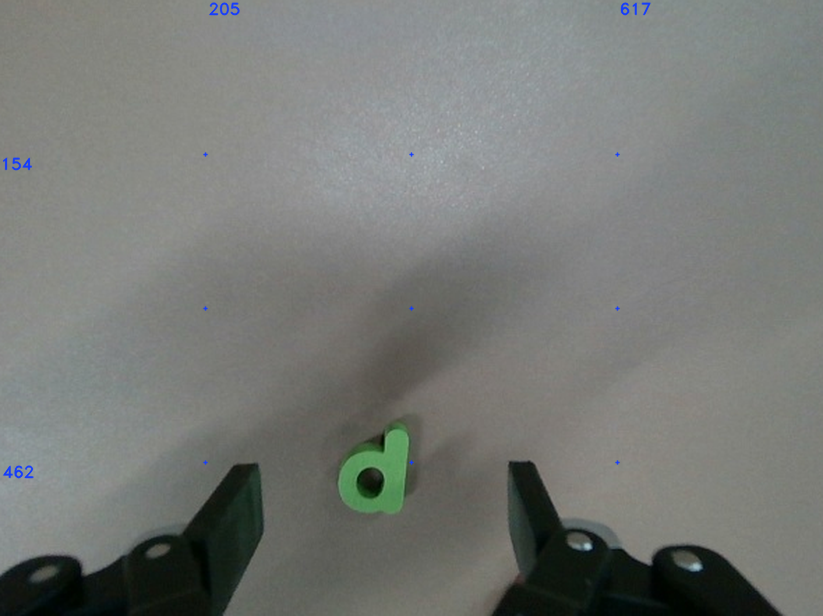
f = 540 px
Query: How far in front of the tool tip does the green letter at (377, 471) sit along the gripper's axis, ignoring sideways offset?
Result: about 1.5 inches
